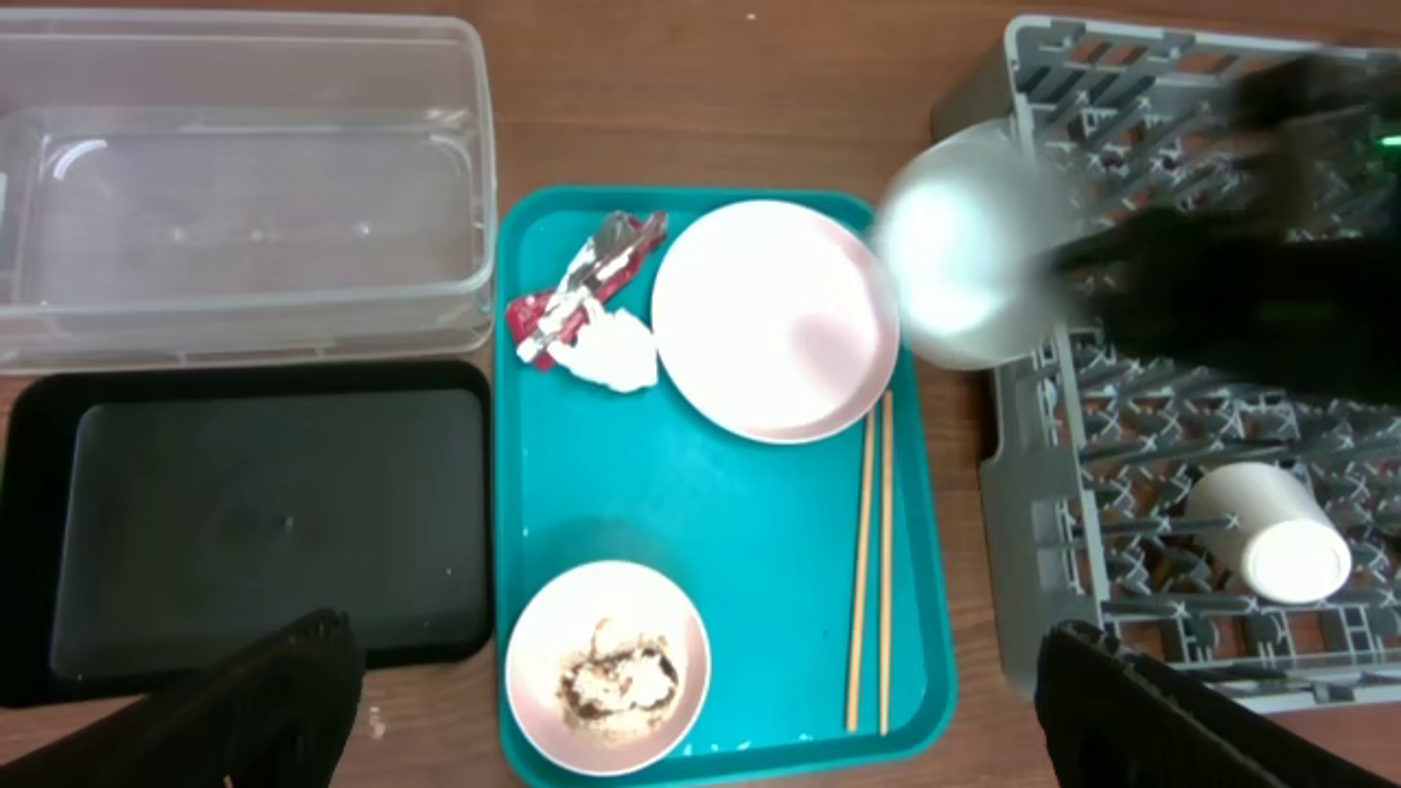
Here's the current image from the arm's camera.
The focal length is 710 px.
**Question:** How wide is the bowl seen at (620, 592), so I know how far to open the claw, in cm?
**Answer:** 12.0 centimeters wide.

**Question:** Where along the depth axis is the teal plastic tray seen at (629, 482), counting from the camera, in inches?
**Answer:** Its depth is about 19.5 inches.

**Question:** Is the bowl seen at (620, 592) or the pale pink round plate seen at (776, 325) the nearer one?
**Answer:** Looks like the bowl.

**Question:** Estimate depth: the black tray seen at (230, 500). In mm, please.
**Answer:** About 448 millimeters from the camera.

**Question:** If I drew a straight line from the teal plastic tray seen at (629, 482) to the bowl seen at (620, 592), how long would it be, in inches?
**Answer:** Around 3.1 inches.

